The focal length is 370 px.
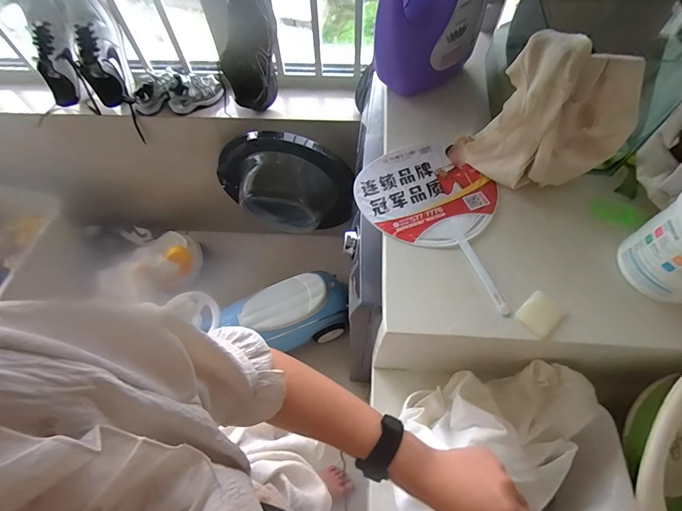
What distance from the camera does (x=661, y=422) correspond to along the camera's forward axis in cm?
43.6

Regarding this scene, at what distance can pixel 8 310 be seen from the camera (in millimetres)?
178

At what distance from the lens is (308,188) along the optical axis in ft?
3.442

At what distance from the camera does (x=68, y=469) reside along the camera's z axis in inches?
6.31

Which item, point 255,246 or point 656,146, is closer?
point 656,146

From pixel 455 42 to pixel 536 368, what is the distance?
1.725 feet

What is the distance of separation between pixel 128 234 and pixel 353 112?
3.534 ft

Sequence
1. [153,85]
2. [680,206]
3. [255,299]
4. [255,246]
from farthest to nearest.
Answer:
[255,246] → [255,299] → [153,85] → [680,206]

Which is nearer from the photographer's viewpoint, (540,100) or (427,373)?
(540,100)

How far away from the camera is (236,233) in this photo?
1598mm

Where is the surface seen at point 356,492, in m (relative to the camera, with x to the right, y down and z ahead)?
(0.045, 0.706, 1.091)

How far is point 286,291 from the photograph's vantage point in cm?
114.4

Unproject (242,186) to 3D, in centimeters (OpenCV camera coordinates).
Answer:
(-29.0, -20.3, 107.6)

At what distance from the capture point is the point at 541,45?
432mm

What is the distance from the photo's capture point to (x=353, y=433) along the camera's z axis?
357 mm

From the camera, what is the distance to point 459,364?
604 millimetres

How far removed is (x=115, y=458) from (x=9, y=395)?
5.7 cm

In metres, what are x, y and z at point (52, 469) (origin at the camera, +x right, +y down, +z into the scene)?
(-0.123, 0.091, 0.155)

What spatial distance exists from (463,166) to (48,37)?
974 millimetres

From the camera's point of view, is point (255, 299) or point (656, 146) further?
point (255, 299)

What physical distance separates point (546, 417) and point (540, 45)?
0.469 metres

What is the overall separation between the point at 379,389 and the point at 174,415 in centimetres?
47.1

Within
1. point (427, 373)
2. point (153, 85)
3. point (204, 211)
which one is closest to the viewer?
point (427, 373)
